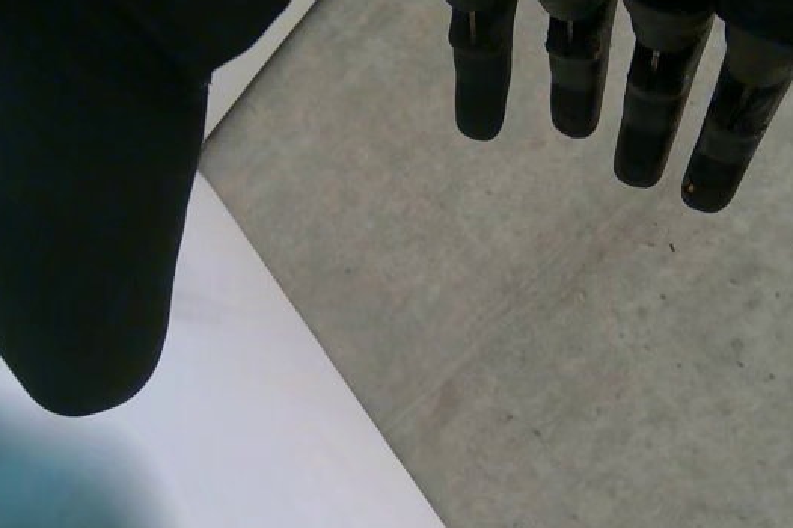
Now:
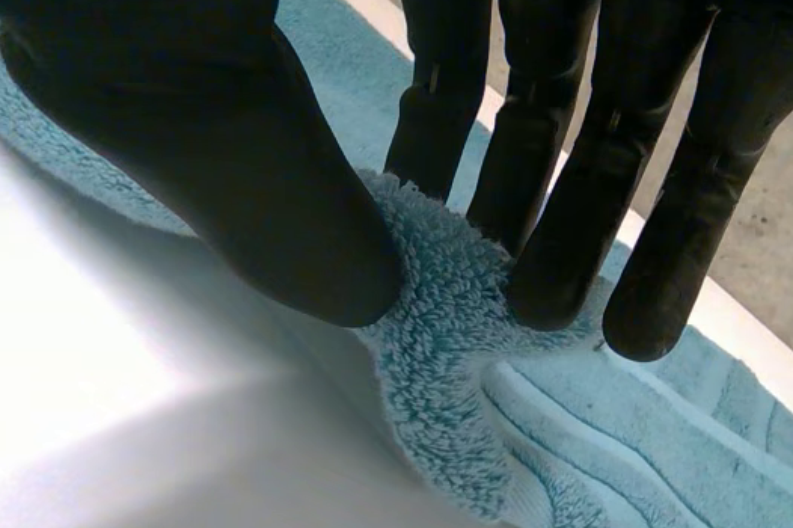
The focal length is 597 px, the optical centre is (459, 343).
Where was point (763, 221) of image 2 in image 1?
out of view
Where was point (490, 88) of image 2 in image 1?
[327, 358]
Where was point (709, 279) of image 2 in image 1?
out of view
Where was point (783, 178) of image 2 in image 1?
[538, 500]
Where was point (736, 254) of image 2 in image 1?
out of view
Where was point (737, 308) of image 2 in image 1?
out of view
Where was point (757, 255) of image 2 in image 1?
out of view
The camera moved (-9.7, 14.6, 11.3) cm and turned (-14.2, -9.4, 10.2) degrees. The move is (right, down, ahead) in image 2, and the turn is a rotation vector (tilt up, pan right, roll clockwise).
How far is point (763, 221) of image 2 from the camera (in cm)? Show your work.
In image 1: out of view, so can't triangulate
Estimated depth ≈ 60.4 cm
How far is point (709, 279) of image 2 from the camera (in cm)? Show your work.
In image 1: out of view, so can't triangulate
Estimated depth ≈ 63.6 cm
